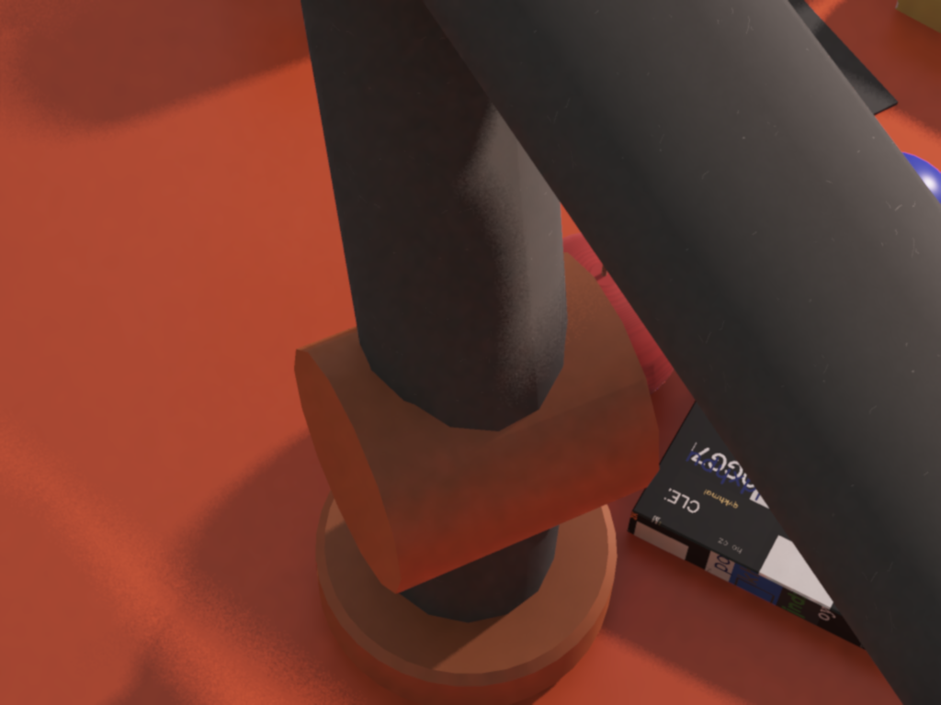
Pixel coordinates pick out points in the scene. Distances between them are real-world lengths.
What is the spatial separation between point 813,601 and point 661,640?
69mm

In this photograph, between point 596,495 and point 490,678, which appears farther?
point 490,678

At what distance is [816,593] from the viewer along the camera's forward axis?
82.3cm

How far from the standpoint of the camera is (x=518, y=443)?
0.682 metres

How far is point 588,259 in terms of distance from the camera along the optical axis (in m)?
0.847

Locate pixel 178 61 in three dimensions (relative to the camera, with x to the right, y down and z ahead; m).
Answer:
(-0.155, -0.155, 1.001)

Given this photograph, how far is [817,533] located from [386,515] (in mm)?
257

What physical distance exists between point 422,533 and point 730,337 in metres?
0.259

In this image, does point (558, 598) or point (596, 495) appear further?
point (558, 598)

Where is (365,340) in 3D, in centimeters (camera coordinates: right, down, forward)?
(-3.7, -0.4, 67.3)

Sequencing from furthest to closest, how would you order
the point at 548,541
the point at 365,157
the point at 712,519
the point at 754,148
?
the point at 712,519 > the point at 548,541 > the point at 365,157 > the point at 754,148

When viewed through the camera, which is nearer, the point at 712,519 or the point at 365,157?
the point at 365,157

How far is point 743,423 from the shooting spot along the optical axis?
447mm

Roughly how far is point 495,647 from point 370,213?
24.8 centimetres

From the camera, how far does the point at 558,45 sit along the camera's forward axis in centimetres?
46.0

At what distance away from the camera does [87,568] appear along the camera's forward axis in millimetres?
843

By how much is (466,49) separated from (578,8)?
0.043 meters

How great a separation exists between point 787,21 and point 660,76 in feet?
0.127

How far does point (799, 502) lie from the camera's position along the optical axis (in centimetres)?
44.1

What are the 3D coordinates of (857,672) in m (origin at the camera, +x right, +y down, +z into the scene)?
(0.170, 0.140, 0.827)

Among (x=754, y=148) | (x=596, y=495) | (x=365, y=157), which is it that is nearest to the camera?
(x=754, y=148)

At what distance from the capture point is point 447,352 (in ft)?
2.128

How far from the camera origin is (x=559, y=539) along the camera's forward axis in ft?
2.684
